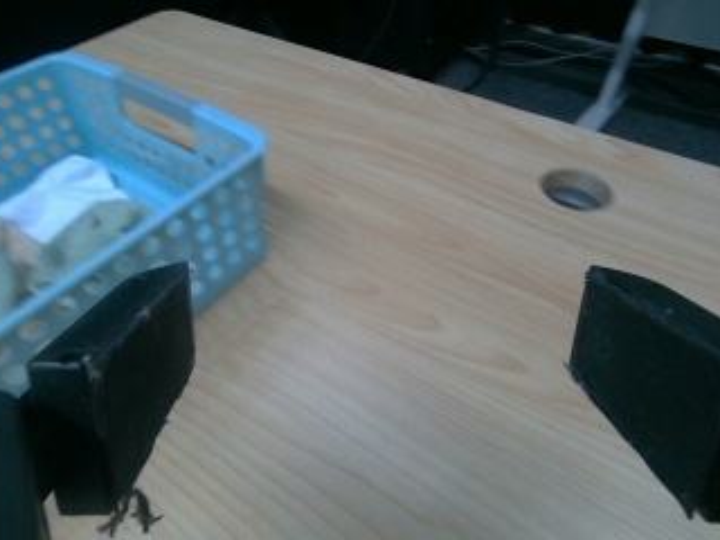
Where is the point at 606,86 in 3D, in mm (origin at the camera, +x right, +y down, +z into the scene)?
(747, -558, 1518)

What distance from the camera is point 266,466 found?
8.81 inches

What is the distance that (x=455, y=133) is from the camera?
41.6 centimetres

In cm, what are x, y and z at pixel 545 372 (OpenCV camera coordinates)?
(9.7, 5.3, 26.0)

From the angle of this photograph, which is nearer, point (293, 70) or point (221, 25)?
point (293, 70)

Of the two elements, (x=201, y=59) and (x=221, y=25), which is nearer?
(x=201, y=59)

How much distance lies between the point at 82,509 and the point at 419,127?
1.313 ft

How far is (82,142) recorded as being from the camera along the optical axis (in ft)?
1.218

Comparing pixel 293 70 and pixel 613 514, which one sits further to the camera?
pixel 293 70

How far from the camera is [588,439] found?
0.775 feet

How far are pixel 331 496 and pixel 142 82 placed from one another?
0.270 m

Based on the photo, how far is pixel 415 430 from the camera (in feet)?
0.779

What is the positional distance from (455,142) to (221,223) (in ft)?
0.740

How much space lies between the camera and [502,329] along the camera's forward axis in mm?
278

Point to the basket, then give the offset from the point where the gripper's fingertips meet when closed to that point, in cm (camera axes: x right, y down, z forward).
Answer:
[221,190], offset (-7.4, -4.7, 13.4)

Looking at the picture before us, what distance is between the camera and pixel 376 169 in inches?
14.98

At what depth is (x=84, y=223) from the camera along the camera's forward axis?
285 millimetres

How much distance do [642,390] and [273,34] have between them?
152.9 cm
